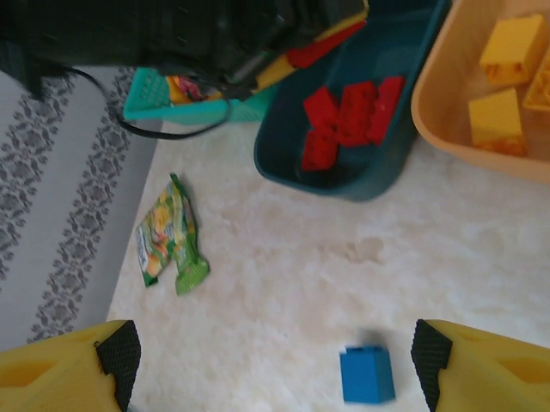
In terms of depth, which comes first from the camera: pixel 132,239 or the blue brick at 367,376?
the blue brick at 367,376
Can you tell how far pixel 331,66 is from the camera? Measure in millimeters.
424 millimeters
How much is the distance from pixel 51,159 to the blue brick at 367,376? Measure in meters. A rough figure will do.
0.65 meters
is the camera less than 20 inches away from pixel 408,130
yes
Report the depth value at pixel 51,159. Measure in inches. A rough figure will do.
25 inches
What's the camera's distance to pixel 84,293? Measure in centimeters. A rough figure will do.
67 centimeters
